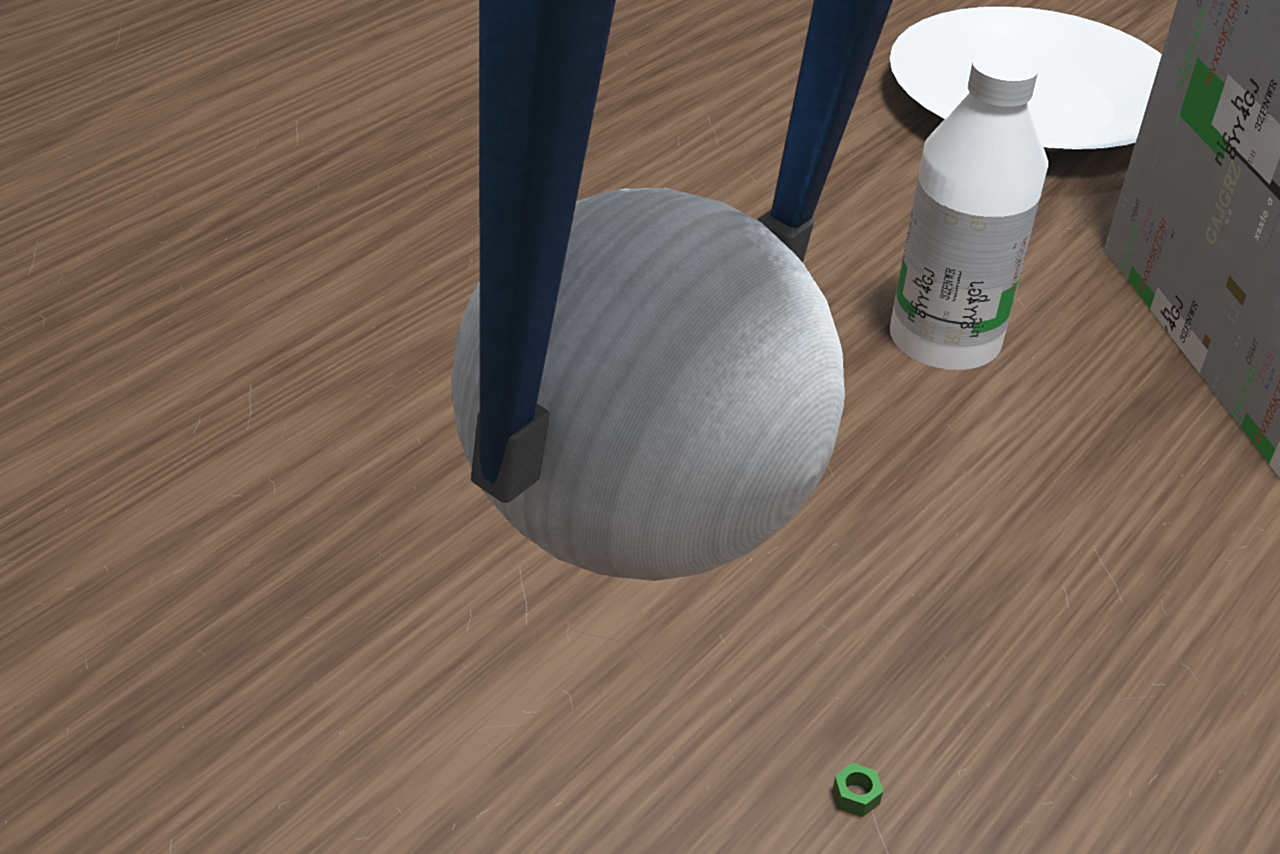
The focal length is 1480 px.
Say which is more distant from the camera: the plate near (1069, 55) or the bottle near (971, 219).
plate
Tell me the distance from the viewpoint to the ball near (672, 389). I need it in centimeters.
22.1
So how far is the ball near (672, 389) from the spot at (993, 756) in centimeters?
40.1
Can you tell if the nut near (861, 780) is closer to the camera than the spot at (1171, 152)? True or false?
true
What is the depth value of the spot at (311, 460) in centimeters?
68.5
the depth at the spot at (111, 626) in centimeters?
60.6
